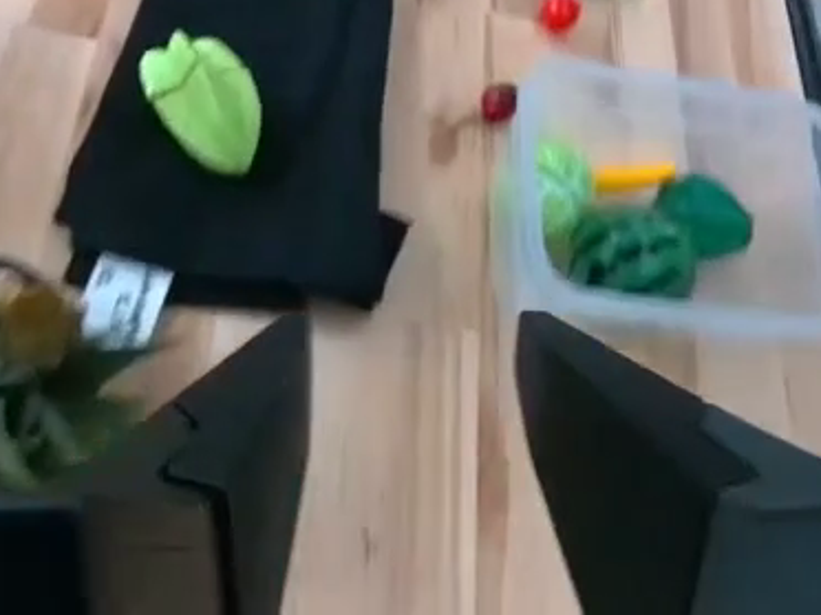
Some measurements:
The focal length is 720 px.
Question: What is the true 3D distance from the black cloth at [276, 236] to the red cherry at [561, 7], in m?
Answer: 0.235 m

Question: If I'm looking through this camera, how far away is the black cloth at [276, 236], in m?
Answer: 0.353 m

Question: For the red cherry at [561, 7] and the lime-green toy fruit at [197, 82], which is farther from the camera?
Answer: the red cherry

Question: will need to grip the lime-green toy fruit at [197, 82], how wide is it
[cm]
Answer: 4.8 cm

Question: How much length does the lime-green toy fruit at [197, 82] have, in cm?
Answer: 7.2 cm

